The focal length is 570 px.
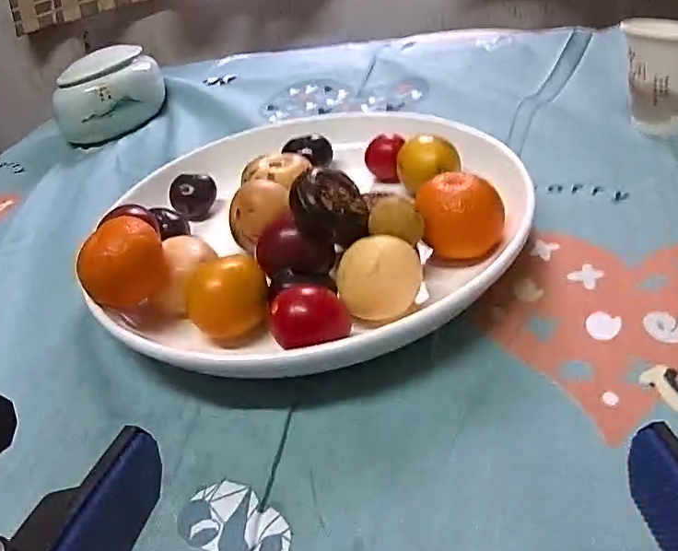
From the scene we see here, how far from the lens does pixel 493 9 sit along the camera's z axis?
1.035m

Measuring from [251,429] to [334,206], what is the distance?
106 millimetres

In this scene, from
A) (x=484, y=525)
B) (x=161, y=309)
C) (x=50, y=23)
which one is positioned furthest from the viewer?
(x=50, y=23)

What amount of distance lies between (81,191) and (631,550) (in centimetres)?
48.5

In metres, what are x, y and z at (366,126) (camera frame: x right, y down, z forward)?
(0.019, -0.108, 0.403)

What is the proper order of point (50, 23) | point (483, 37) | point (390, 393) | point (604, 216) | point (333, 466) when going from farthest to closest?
point (50, 23)
point (483, 37)
point (604, 216)
point (390, 393)
point (333, 466)

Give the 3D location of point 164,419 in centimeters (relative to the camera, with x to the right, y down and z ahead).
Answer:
(-8.0, 6.5, 24.4)

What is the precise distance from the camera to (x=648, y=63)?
351 millimetres

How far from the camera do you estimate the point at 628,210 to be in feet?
0.999

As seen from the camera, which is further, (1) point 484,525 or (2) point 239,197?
(2) point 239,197

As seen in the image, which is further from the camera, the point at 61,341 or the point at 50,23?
the point at 50,23

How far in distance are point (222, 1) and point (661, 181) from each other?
1104 mm

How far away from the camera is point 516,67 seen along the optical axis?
53.1 cm

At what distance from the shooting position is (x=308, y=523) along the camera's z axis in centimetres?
19.0

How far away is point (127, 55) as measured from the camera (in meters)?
0.578

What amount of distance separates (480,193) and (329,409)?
126 mm

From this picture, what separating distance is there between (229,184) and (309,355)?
0.728 feet

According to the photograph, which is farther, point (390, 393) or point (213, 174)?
point (213, 174)

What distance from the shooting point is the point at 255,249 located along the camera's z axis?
12.11 inches

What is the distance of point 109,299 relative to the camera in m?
0.253

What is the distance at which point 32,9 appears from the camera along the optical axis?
1165mm

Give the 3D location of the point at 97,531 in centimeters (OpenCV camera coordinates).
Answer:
(-4.2, 4.3, 8.3)

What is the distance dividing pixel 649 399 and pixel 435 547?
105 millimetres
